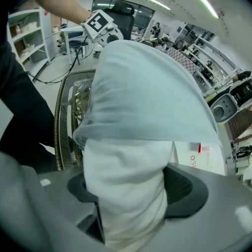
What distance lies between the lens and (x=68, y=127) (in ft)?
0.628

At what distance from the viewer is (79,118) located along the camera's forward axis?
0.666 ft

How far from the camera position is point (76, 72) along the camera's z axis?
25.1 cm

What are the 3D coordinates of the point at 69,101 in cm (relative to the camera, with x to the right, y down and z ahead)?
(-19.0, -8.0, 21.4)

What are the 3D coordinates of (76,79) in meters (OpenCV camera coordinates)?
(-0.205, -0.185, 0.245)

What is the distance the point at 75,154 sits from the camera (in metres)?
0.171

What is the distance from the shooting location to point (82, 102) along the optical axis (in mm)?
222

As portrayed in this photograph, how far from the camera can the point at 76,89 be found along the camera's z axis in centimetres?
23.3

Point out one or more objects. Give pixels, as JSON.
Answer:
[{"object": "white pillow", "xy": [124, 182]}]

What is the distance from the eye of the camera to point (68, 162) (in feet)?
0.535

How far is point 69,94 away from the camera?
22.2 cm
